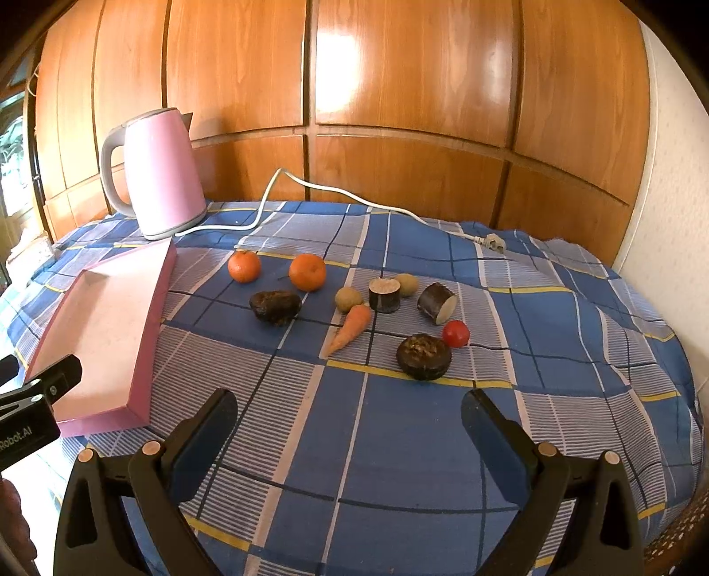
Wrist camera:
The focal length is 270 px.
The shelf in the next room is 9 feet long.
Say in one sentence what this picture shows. The picture shows a robot gripper facing a cloth-covered table with assorted produce, a pink kettle and an open pink box.
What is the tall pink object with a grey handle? It is an electric kettle.
Depth reading at the surface at (335, 161)? Give it in centimetres. approximately 47.3 cm
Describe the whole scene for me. A table covered with a blue checked cloth holds a scattering of fruit and vegetables, with a pink kettle and a shallow pink box on the left. A white cable runs across the back of the table in front of a curved wooden panel. Dark gripper fingers reach in from the bottom of the view.
Which is further off, the carrot at pixel (350, 330) or the table at pixel (398, 465)? the carrot
What distance is the small tomato at pixel (455, 333) from the camera at? Give it in centimetres. approximately 23.1 cm
Estimate depth: the surface at (190, 258). Give it in centimetres. approximately 34.2 cm
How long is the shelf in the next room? 9 feet
